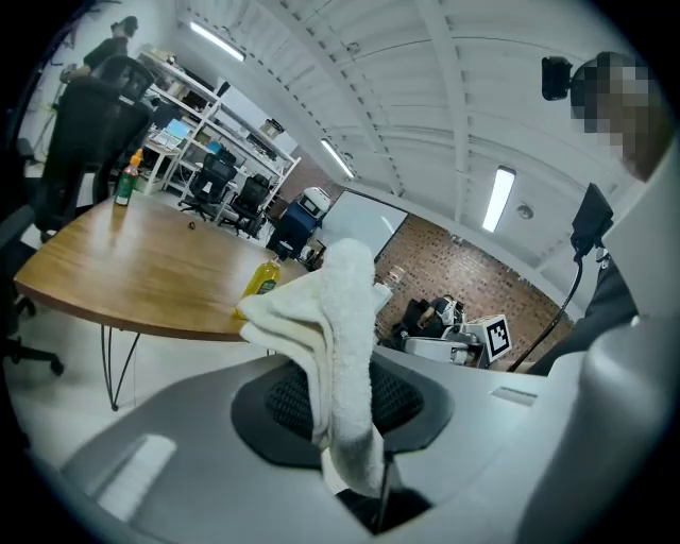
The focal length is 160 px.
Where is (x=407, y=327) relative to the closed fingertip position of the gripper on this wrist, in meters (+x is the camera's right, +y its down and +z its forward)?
(1.028, 0.837, 2.149)

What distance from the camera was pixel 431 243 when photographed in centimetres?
288.5

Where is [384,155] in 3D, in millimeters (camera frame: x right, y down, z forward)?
(846, -2159, 2612)

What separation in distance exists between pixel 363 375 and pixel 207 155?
2.936 metres

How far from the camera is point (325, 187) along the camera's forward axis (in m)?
4.849

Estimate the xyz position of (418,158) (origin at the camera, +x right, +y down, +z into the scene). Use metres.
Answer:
(1.337, -1.883, 2.252)

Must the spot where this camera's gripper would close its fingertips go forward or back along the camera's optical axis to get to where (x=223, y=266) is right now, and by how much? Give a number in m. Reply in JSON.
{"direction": "forward", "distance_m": 0.355}

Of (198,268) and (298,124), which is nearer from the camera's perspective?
(198,268)

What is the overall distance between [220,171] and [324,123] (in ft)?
8.202

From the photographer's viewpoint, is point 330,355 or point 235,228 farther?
point 235,228

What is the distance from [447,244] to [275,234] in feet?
9.727

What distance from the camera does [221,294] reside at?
0.368m

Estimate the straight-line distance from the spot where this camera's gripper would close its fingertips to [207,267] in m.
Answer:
0.503

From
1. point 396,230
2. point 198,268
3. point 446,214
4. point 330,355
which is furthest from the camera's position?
point 446,214

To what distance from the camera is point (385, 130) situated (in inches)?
82.38

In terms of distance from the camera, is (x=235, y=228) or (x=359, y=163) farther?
(x=359, y=163)

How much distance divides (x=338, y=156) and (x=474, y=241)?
329.3cm

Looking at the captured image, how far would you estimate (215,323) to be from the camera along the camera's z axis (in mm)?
294

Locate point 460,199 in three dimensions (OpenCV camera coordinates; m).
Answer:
(1.959, -1.138, 2.114)

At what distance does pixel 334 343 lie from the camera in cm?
8.8

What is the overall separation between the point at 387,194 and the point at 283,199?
13.357 ft

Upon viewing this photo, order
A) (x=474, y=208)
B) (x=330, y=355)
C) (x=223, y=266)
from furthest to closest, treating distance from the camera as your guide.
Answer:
(x=474, y=208)
(x=223, y=266)
(x=330, y=355)

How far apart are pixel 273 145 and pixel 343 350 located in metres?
3.840

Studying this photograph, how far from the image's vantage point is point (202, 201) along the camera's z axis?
190.5 centimetres

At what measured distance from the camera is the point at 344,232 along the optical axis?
2012mm

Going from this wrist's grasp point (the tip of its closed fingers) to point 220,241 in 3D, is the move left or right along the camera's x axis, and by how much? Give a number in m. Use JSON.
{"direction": "left", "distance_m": 0.496}

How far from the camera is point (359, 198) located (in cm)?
207.2
